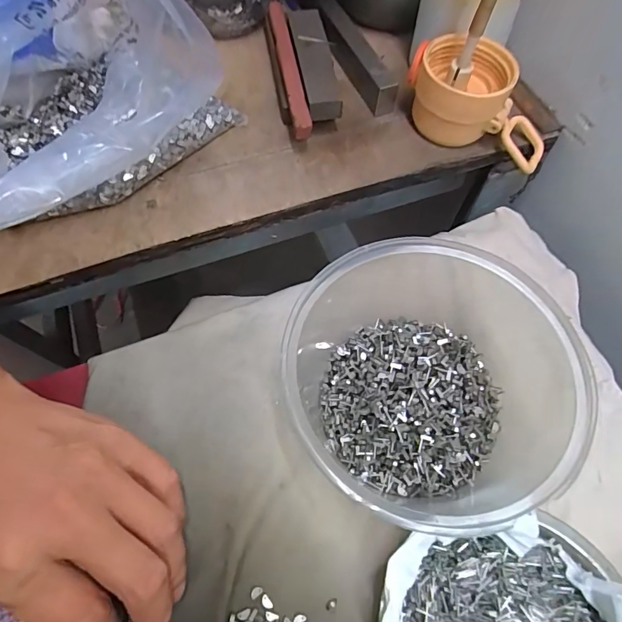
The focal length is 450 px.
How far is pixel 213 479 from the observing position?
0.244 m

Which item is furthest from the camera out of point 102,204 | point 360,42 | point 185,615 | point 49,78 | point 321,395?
point 360,42

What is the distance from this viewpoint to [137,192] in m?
0.305

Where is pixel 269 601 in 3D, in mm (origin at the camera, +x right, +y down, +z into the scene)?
(-20, 142, 220)

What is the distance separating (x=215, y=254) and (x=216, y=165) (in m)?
0.066

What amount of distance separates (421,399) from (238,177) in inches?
7.67

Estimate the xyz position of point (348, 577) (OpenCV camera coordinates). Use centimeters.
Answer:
(1.9, 13.5, 22.8)

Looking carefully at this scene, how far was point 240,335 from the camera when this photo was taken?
29.1 centimetres

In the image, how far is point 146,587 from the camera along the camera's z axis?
0.169 m

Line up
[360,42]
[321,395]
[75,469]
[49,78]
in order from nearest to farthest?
[75,469], [321,395], [49,78], [360,42]

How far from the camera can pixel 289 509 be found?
0.241 metres

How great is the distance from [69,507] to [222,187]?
219 mm

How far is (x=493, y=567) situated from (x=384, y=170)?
24.9cm

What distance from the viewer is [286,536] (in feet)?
0.773

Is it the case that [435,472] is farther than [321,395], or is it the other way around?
[321,395]

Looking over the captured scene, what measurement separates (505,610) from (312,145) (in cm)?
30.2

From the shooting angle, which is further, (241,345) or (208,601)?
(241,345)

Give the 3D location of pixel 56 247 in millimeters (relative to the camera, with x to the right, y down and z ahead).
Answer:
(-162, -40, 286)

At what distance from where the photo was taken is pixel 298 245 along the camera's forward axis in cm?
38.3

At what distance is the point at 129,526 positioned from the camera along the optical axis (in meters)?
0.181

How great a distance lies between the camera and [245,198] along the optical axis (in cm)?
30.8

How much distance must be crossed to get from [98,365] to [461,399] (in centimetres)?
22.2

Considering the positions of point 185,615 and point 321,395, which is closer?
point 185,615
